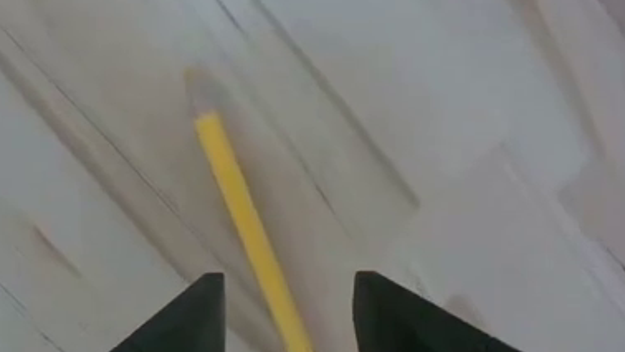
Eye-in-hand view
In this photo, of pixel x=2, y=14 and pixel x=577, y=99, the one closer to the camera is pixel x=2, y=14.
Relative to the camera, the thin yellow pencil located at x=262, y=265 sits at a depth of 17 cm.
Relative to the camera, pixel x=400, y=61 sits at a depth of 17 cm.
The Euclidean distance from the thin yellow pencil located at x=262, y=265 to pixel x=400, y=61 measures 8 cm.
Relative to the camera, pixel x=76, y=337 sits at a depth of 17 cm.
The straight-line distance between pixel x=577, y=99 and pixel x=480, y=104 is 3 cm.
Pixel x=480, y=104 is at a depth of 18 cm.
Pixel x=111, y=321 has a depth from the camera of 17 cm.
